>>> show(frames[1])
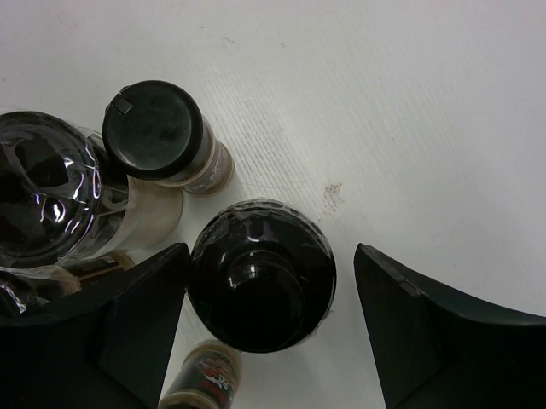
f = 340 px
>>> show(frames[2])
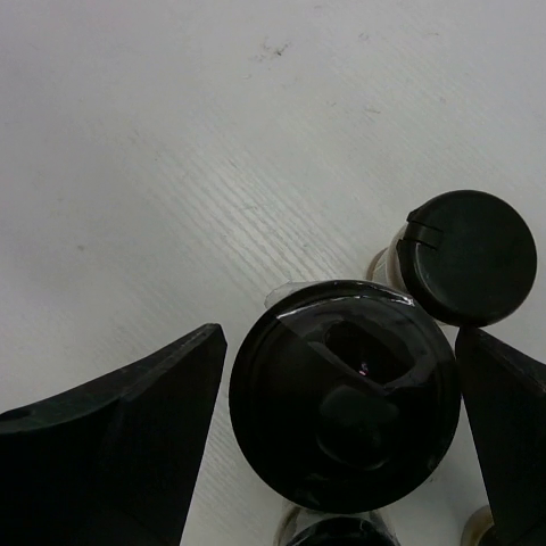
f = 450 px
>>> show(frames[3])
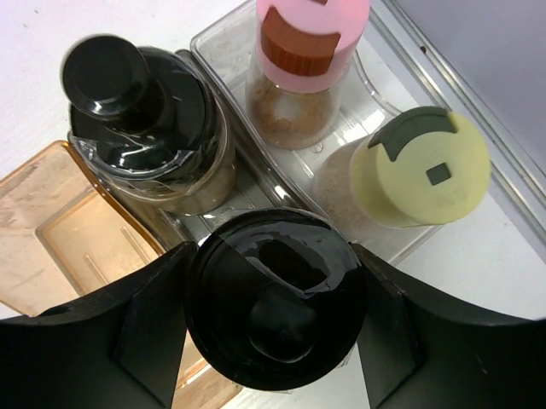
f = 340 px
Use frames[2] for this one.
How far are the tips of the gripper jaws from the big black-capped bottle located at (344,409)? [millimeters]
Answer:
Something like 40 mm.
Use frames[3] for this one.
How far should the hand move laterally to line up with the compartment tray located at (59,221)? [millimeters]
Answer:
Should be 147 mm to the left.
